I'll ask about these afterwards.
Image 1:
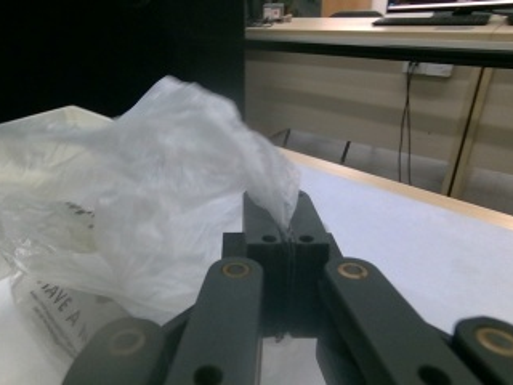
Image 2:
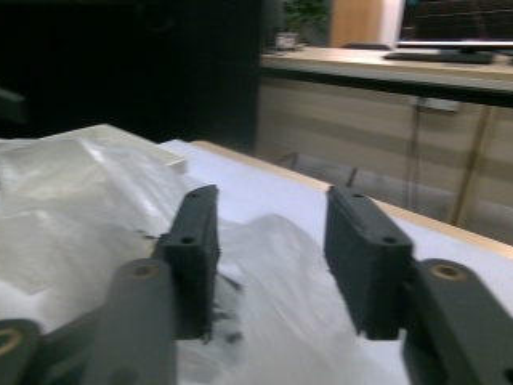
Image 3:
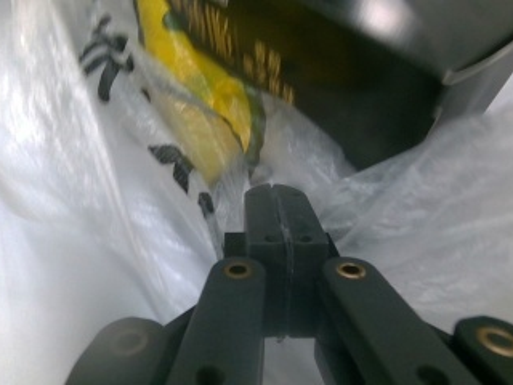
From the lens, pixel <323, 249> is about 79 millimeters away.
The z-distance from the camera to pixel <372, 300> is 63 millimeters.
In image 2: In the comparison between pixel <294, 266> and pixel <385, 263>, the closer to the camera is pixel <385, 263>.
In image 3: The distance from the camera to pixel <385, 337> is 55 millimeters.
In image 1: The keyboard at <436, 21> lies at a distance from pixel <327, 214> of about 1376 millimeters.
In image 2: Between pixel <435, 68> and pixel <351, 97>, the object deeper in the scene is pixel <351, 97>.
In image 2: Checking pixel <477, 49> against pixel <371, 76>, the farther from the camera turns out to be pixel <477, 49>.
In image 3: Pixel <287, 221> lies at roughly 87 millimeters from the camera.
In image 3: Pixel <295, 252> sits 78 millimeters from the camera.
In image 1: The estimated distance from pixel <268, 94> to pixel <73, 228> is 1763 millimeters.
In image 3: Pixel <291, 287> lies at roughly 79 millimeters from the camera.
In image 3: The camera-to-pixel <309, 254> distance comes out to 79 millimeters.
